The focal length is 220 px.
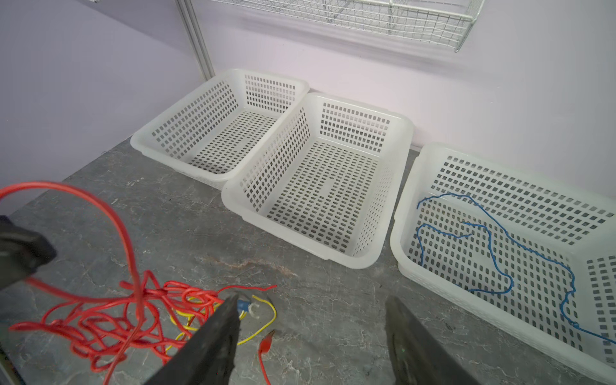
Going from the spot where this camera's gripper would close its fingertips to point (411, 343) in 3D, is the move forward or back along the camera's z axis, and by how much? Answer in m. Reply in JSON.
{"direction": "back", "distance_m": 0.029}

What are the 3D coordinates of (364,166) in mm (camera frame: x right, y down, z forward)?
(127, -41, 515)

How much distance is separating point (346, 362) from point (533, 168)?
558 mm

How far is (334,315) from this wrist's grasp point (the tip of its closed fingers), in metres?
0.286

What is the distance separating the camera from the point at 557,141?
437mm

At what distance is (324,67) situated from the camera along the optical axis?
582 mm

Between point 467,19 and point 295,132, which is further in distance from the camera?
point 295,132

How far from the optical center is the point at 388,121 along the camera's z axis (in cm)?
48.2

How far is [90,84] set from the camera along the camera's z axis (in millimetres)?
539

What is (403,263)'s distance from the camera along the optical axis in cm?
28.1

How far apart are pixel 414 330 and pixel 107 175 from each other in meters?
0.690

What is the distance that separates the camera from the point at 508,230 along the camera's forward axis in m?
0.417

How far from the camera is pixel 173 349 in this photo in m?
0.311

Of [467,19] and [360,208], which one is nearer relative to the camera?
[467,19]

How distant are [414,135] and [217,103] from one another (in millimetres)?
539

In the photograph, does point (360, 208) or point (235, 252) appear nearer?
point (235, 252)

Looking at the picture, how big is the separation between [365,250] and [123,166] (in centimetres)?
60.2

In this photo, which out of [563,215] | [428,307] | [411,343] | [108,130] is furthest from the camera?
[108,130]

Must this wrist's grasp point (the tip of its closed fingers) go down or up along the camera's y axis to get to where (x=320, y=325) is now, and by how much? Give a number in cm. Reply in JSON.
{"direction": "down", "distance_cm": 15.2}

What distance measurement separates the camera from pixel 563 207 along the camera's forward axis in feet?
1.206

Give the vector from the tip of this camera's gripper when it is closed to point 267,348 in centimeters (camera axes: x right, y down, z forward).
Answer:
(-6.3, 17.4, 22.1)

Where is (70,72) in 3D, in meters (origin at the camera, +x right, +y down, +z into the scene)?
(-0.561, -0.244, 0.503)

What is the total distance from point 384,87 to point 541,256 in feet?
1.452

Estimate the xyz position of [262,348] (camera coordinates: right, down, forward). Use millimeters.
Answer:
(-71, 224, 316)

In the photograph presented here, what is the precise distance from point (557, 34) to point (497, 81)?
3.56 inches

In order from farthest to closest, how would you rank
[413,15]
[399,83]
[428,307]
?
[399,83] → [428,307] → [413,15]

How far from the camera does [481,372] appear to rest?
29.8cm
